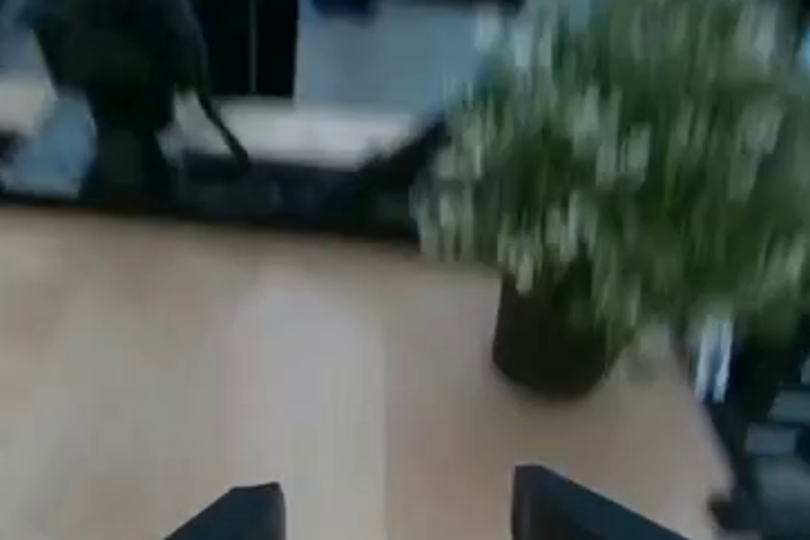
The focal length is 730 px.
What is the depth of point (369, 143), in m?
0.586
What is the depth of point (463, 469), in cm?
37.1
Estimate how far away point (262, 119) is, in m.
0.597
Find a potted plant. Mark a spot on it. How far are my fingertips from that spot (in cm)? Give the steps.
Where the fingertips would meet: at (391, 493), depth ~ 11.0 cm
Potted plant: at (648, 179), depth ~ 26.0 cm
Forward = object depth - fingertip depth = 26.0 - 11.0 = 15.0 cm
Right of the fingertips ~ 10.7 cm
Down from the fingertips ~ -8.7 cm
Straight-line distance = sqrt(forward**2 + right**2 + down**2) = sqrt(15.0**2 + 10.7**2 + (-8.7)**2) = 20.4 cm
